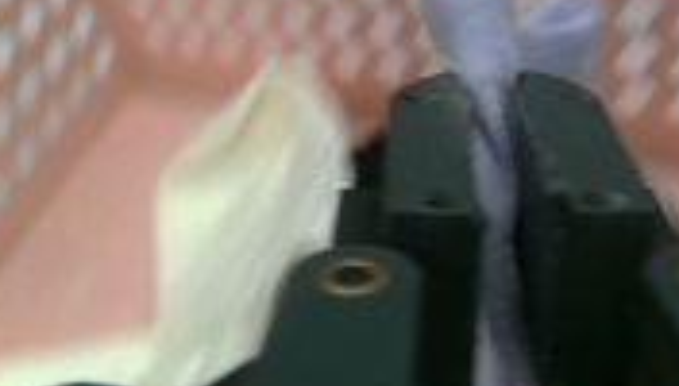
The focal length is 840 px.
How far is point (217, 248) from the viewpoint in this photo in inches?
9.61

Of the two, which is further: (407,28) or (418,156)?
(407,28)

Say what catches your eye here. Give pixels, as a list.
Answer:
- lilac cloth (491, 36)

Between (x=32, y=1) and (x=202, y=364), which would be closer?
(x=202, y=364)

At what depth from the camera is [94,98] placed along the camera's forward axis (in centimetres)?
29.4

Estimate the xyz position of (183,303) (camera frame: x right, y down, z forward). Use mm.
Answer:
(-42, 29, 236)

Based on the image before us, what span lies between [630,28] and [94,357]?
0.563 ft

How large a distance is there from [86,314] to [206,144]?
60 millimetres

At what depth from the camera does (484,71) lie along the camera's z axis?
106mm

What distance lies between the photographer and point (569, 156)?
84mm

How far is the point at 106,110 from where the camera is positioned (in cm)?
30.0

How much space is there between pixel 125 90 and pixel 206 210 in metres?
0.08

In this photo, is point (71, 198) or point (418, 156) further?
point (71, 198)

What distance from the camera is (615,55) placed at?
0.22 meters

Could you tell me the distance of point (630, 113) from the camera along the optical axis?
23.5 cm

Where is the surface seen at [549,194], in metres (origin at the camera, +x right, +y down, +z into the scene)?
(0.020, 0.000, 0.079)

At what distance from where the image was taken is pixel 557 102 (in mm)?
96

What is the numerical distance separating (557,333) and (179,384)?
0.499ft
